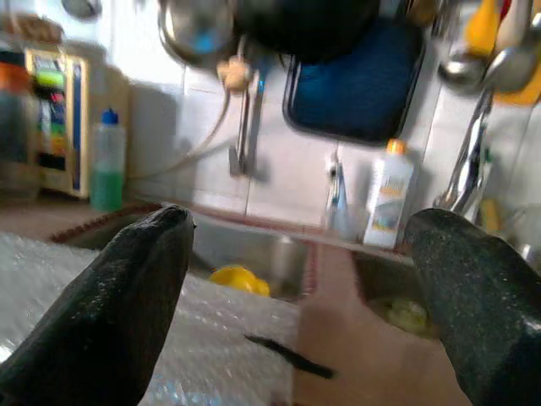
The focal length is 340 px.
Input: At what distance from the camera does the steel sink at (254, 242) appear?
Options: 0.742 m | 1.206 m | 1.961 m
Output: 0.742 m
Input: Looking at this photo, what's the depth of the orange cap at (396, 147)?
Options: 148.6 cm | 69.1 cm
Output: 69.1 cm
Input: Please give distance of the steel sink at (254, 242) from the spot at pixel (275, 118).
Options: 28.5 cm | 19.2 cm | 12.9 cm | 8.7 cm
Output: 28.5 cm
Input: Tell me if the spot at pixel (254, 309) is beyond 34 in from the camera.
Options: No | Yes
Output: No
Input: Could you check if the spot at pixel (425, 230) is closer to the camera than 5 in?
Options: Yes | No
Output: Yes
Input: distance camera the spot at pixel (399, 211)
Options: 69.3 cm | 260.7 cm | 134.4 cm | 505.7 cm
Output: 69.3 cm
